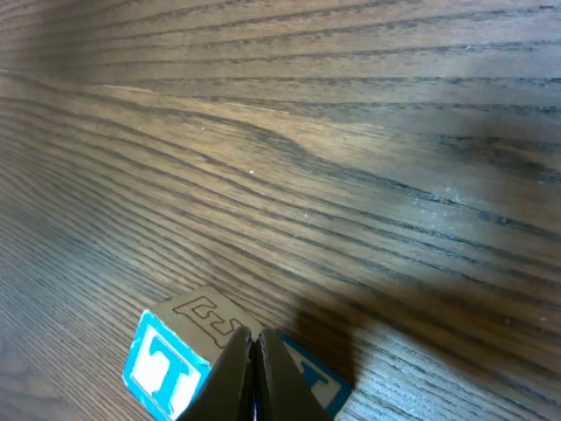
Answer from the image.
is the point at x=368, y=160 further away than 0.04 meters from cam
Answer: Yes.
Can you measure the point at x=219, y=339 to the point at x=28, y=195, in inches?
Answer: ~6.0 inches.
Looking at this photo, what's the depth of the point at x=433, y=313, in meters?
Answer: ~0.100 meters.
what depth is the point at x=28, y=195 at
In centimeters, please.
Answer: ~19.5 centimeters.
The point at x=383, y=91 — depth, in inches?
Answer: ~4.0 inches.
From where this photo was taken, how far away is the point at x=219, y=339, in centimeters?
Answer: ~11.0 centimeters.
